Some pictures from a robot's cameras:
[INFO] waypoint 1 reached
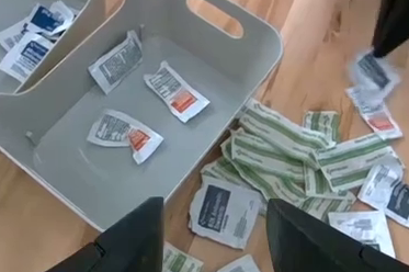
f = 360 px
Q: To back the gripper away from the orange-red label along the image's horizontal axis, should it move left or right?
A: Right.
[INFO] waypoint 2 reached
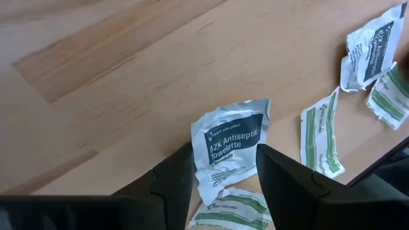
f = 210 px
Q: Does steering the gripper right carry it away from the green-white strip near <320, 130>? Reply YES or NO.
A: NO.
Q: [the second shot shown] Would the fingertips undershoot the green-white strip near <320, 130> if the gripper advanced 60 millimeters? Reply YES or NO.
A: NO.
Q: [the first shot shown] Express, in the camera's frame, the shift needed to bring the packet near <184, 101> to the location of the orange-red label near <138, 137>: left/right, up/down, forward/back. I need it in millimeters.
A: 40 millimeters to the left, 34 millimeters down, 16 millimeters back.
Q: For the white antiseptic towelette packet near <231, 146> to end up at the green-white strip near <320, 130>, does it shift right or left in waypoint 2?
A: Right.
